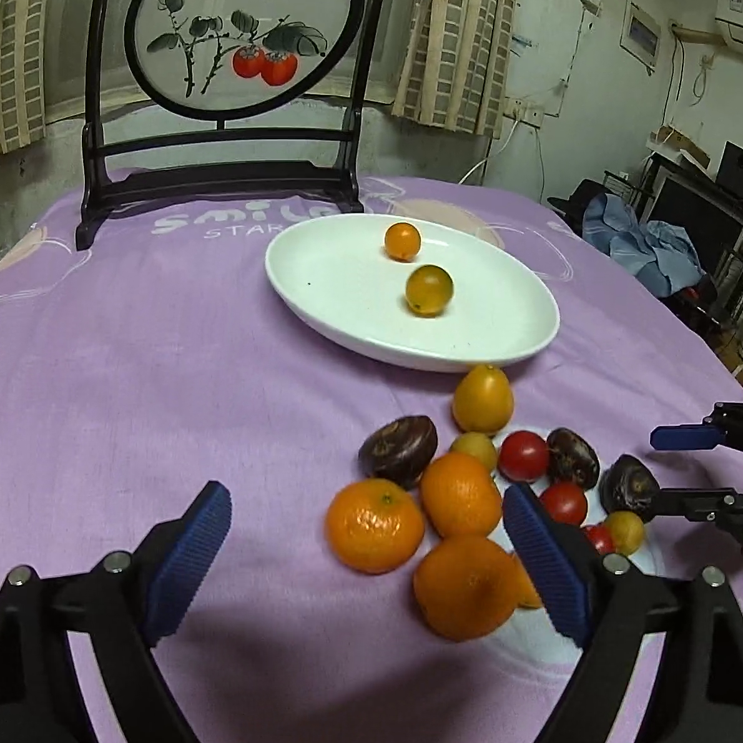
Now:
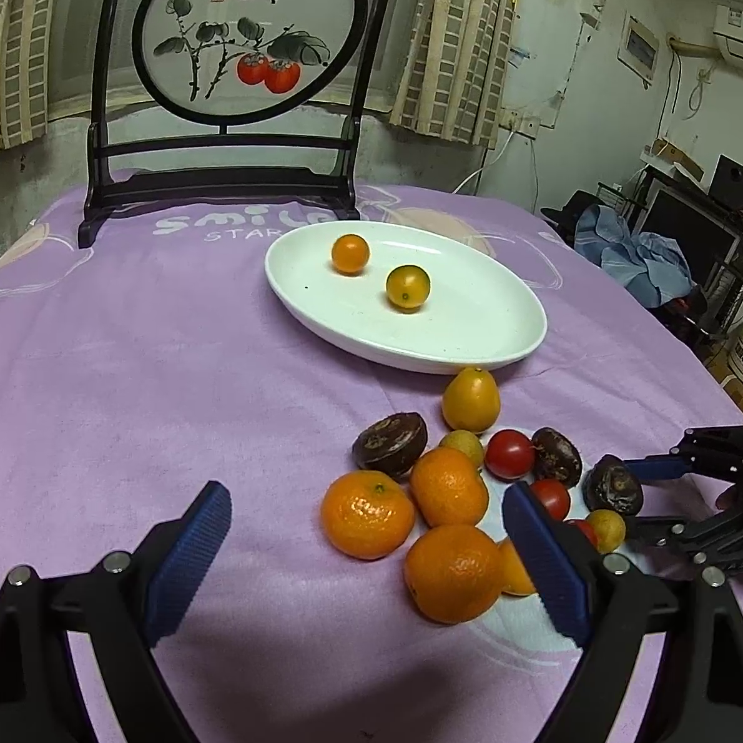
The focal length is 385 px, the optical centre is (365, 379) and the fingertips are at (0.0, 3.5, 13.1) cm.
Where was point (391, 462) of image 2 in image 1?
[399, 470]
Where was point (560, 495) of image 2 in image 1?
[577, 499]
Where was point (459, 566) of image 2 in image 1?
[472, 579]
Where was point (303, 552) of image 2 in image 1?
[308, 565]
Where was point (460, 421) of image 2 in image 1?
[472, 423]
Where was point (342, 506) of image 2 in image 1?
[347, 519]
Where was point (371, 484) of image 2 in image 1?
[379, 494]
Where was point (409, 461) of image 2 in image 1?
[419, 468]
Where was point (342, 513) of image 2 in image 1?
[347, 527]
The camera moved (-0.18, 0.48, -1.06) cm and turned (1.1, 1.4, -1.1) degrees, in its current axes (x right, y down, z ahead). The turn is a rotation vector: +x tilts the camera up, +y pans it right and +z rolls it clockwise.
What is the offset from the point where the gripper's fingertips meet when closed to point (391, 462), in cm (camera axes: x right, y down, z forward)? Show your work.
Same point in image 1: (399, 470)
Lens distortion: small
With the camera's turn undone = (399, 470) rotated by (-1.1, -1.4, 1.1) degrees = (388, 478)
Shift in y = 478 - 462 = 16 px
Pixels from centre = 478 - 379 = 99 px
Depth = (focal length * move down - pixels from centre * move ahead) / shift = (385 * 0.48 - 99 * (-1.06)) / 16 = (184.8 - (-104.94)) / 16 = 289.74 / 16 = 18.1 cm
Right of the camera = (x - centre x) * depth / focal length = (391 - 365) * 18.1 / 385 = 1.2 cm
Down from the camera = (y - centre y) * depth / focal length = (462 - 379) * 18.1 / 385 = 3.9 cm
From the fingertips = (right, down, depth) - fingertips = (1.2, 3.9, 18.1) - (0.0, 3.5, 13.1) = (1.2, 0.4, 5.0) cm
If I closed now, would that point be between the fingertips? no
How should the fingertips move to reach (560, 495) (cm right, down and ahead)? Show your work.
Same point in image 1: (577, 499)
Lens distortion: too large to triangulate
Depth ~ 18.7 cm
Right of the camera ~ 10.9 cm
Down from the camera ~ 6.4 cm
From the fingertips = (right, down, depth) - fingertips = (10.9, 6.4, 18.7) - (0.0, 3.5, 13.1) = (10.9, 2.9, 5.6) cm
If I closed now, would that point be between the fingertips? no
